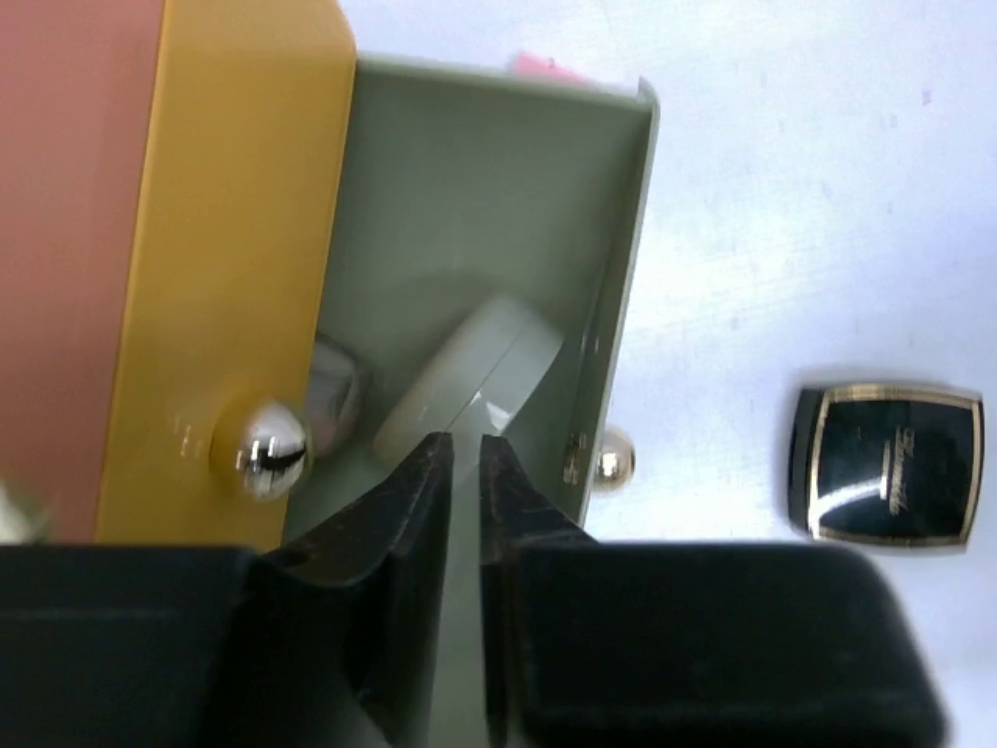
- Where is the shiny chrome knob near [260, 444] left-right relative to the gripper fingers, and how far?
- 4 cm to the left
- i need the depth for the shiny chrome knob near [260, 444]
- 14 cm
